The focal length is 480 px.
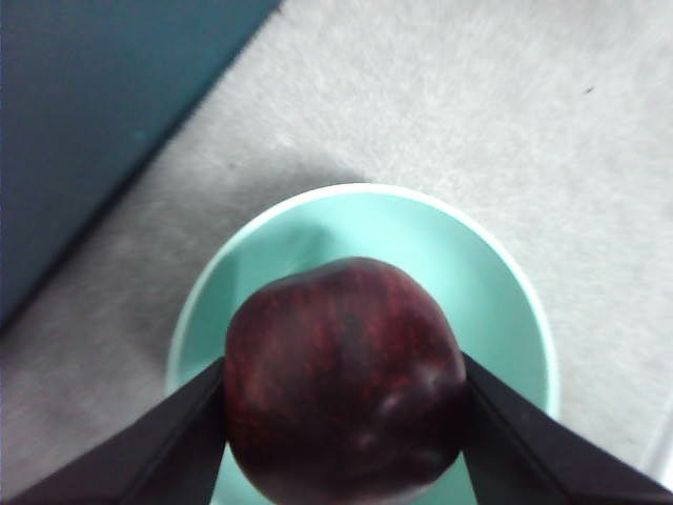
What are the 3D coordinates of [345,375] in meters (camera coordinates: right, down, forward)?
(0.000, 0.025, 0.097)

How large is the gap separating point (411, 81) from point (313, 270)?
0.144 metres

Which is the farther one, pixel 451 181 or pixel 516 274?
pixel 451 181

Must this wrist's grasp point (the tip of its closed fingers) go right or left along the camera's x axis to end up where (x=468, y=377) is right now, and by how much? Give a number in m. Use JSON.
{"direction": "right", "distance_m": 0.027}

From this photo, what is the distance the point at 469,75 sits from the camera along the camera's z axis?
233mm

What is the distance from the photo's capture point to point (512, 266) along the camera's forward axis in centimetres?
16.0

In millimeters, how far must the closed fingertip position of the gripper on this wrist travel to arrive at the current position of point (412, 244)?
71

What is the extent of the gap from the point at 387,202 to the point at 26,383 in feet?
0.511

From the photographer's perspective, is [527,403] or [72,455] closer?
[527,403]

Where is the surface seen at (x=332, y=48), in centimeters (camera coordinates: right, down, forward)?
(-0.6, -9.7, 22.7)

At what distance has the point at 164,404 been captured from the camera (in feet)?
0.313

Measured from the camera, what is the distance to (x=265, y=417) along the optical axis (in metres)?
0.099

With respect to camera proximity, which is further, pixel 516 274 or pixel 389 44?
pixel 389 44

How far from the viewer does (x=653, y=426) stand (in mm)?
214

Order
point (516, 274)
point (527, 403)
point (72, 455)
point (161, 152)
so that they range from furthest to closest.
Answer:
point (161, 152)
point (72, 455)
point (516, 274)
point (527, 403)

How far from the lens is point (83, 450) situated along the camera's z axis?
0.185 meters

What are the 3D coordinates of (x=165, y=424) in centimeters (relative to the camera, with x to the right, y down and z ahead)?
(-3.3, 3.1, 8.8)

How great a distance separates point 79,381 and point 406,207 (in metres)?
0.144

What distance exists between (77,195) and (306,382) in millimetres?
151

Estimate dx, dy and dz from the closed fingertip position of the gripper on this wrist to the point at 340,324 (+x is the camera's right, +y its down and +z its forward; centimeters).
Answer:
(-0.2, -1.4, -2.2)

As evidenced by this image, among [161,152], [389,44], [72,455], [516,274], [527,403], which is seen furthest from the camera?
[389,44]

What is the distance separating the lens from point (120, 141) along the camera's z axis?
0.668ft

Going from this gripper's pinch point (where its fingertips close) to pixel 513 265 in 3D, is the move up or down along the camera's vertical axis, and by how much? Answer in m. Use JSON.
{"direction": "up", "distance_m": 0.025}

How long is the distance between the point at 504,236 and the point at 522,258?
1.3cm

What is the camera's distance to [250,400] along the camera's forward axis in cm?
10.1

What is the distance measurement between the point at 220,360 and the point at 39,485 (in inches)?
1.98

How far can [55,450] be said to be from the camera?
18.3 cm
